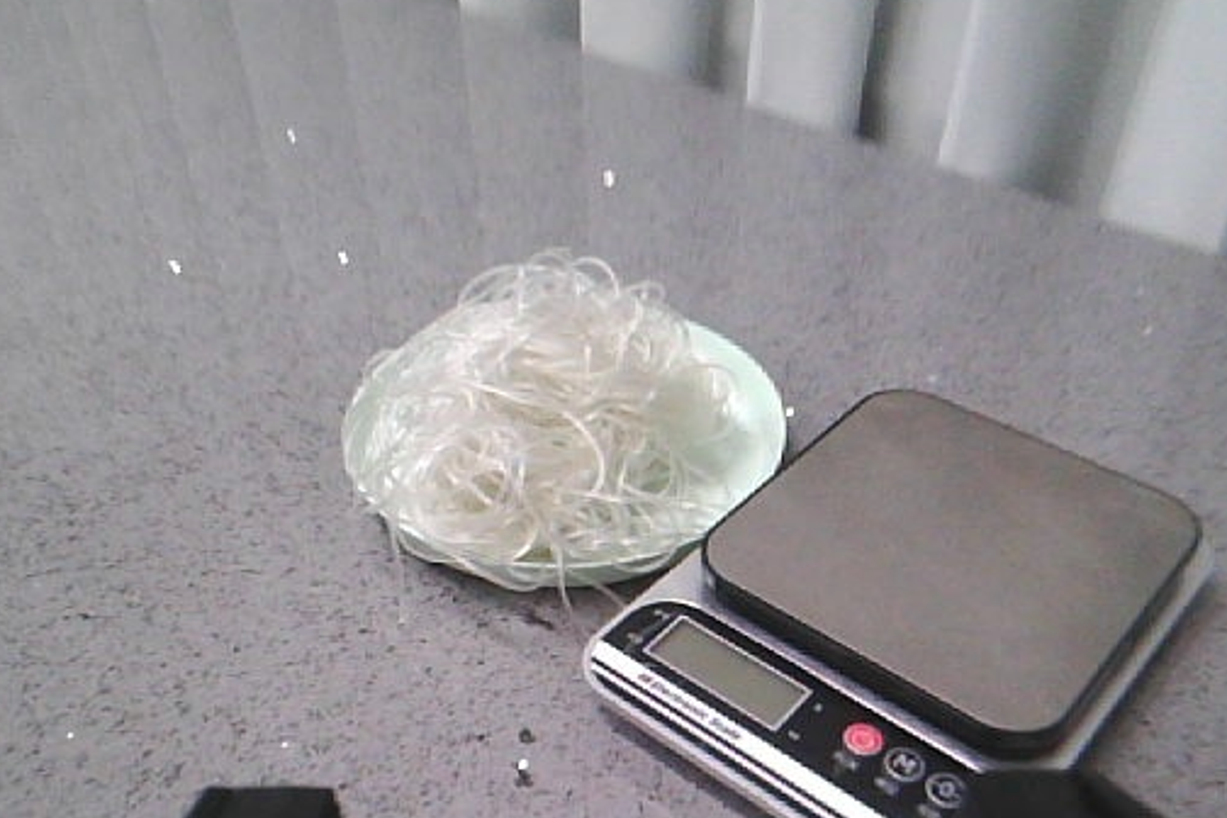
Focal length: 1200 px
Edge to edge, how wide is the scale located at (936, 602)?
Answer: approximately 5.6 in
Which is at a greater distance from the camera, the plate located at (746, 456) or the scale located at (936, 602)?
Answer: the plate
